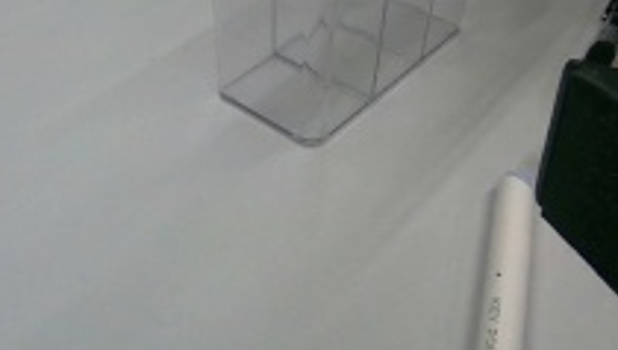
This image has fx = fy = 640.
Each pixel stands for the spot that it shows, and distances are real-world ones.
distance from the point at (378, 151) to the point at (334, 16) is roughly 7 centimetres
A string stretched from the point at (381, 180) to the point at (25, 339) would measure 15 centimetres.
The z-distance from the camera to the point at (260, 83) is 27 centimetres.
Judging by eye, the point at (334, 16) is 23 centimetres from the camera.
Between the point at (304, 154) and the point at (413, 280), the lens is nearest to the point at (413, 280).
The point at (381, 180) appears at a camera distance of 27 centimetres.
Along the optical axis, the point at (378, 151) is offset behind the point at (25, 339) by 7 centimetres.
